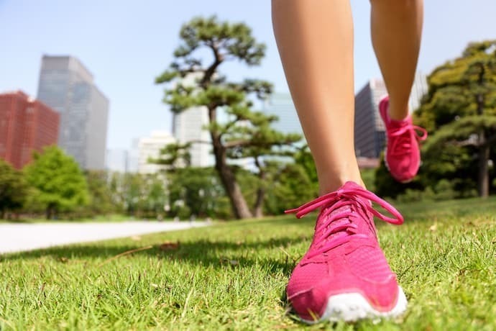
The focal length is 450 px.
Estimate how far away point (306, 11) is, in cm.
48.5
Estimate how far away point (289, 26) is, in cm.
49.2
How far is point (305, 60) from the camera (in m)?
0.482
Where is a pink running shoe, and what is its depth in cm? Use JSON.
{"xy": [345, 262], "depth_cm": 41.3}
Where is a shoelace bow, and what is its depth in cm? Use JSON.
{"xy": [349, 214], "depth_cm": 46.7}
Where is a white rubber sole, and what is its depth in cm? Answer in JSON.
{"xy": [357, 309], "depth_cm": 36.1}
